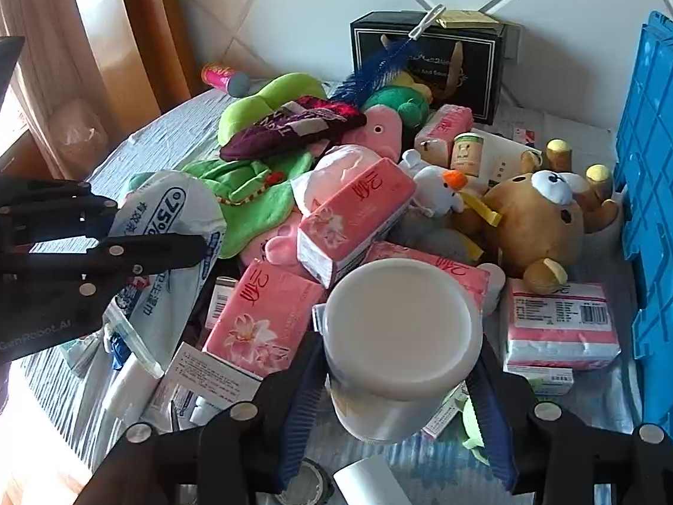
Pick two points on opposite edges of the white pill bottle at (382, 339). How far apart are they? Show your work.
True size ≈ 4.2 cm
Edge pixels: (329, 294), (447, 394)
Apparent size = √((447 - 329)² + (394 - 294)²) = 155 px
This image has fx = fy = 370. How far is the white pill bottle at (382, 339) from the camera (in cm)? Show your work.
Distance = focal length · true size / apparent size = 370 · 4.2 / 155 = 10.0 cm
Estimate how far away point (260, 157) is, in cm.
43.9
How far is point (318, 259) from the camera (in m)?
0.321
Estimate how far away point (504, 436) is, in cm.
7.4
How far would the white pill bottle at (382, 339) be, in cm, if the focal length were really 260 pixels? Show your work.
Distance = focal length · true size / apparent size = 260 · 4.2 / 155 = 7.0 cm
